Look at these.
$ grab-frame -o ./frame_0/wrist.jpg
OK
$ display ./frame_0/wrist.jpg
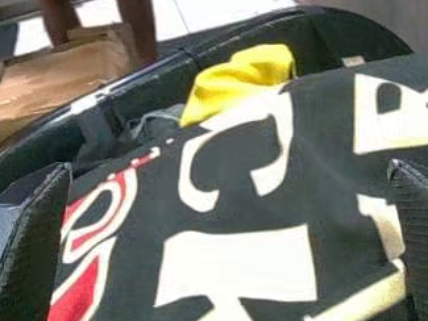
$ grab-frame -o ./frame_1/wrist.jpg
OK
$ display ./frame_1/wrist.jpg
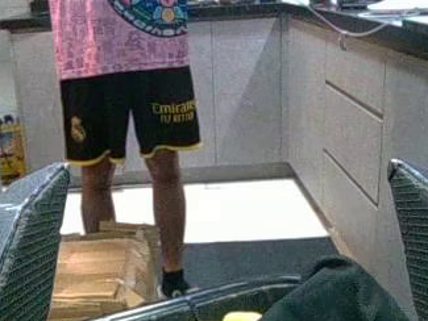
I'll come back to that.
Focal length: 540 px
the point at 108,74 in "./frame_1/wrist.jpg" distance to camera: 1.265 m
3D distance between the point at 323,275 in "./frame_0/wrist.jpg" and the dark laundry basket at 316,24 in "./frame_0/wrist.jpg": 0.294 m
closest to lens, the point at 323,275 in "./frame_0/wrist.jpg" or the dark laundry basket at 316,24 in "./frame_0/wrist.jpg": the point at 323,275 in "./frame_0/wrist.jpg"
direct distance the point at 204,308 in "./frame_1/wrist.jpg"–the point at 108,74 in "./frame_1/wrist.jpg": 0.934 m
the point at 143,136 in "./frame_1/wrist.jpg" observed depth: 1.381 m
